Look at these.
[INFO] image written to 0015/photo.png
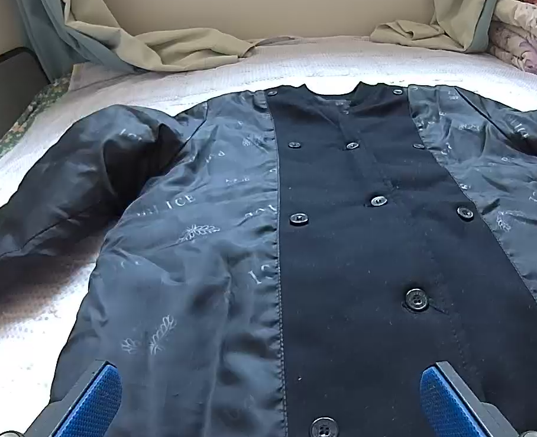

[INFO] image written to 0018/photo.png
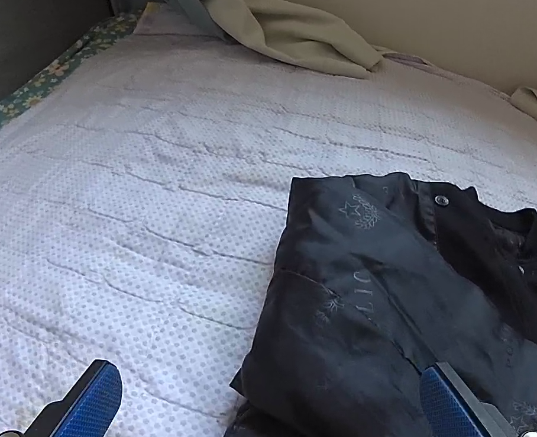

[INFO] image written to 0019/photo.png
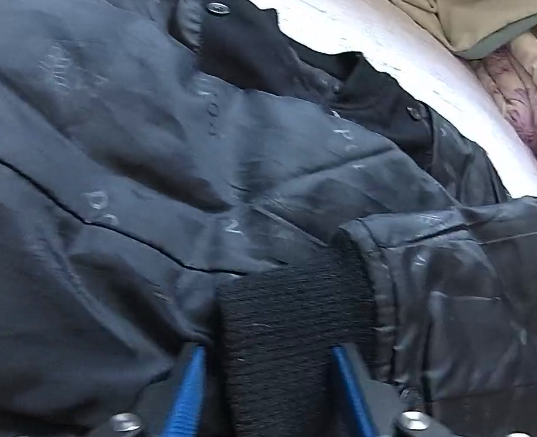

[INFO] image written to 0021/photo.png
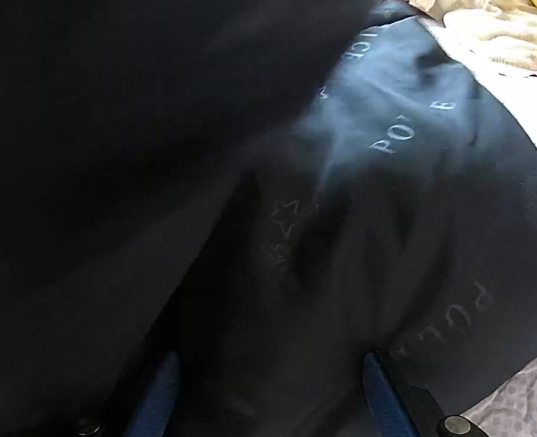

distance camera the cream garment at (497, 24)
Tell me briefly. Looks like 43.4 centimeters.
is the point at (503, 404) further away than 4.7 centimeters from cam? Yes.
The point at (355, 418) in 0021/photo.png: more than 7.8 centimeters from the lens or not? Yes.
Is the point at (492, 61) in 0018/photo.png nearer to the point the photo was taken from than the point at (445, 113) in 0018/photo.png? No.
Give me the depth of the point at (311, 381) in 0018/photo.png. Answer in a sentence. The camera is 18.1 centimeters from the point at (311, 381) in 0018/photo.png.
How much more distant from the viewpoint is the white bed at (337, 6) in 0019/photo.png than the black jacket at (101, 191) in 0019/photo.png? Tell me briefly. Just about 31.7 centimeters.
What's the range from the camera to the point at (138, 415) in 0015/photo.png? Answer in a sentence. It's 15.6 centimeters away.
